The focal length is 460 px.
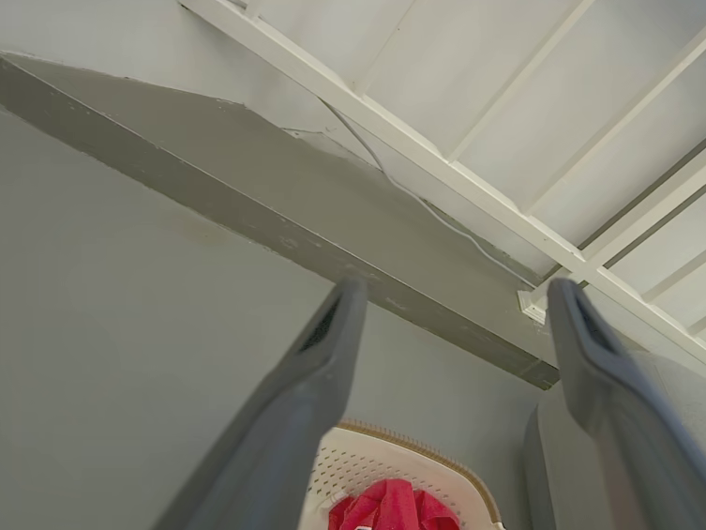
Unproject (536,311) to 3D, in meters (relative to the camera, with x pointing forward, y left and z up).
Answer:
(0.974, -0.410, -0.106)

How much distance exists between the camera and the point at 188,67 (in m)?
0.794

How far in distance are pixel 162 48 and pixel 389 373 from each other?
611mm

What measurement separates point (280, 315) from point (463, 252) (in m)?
0.464

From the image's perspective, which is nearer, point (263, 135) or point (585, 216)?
point (263, 135)

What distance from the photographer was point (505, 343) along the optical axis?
0.876m

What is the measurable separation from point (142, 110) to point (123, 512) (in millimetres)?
544

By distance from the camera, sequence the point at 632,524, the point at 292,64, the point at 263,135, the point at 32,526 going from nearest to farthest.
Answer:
the point at 632,524
the point at 32,526
the point at 292,64
the point at 263,135

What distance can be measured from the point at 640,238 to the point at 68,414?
116.3cm

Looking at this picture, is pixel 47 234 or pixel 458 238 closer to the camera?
pixel 47 234

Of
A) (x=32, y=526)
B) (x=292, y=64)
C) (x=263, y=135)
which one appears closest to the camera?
(x=32, y=526)

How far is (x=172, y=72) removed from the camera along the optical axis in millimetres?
785

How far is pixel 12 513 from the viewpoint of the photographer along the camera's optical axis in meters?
0.429

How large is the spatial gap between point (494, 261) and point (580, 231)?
0.848 ft

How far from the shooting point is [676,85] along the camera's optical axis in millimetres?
853

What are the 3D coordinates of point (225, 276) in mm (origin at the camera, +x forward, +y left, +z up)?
(713, 183, -16)

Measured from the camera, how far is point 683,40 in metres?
0.800

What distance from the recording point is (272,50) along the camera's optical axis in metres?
0.719

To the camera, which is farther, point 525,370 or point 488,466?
point 525,370

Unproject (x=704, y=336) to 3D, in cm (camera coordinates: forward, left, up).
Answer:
(102.1, -89.4, -18.4)

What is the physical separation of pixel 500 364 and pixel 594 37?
68.9 centimetres

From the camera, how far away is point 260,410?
0.077 m

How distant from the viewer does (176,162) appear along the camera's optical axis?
715 mm
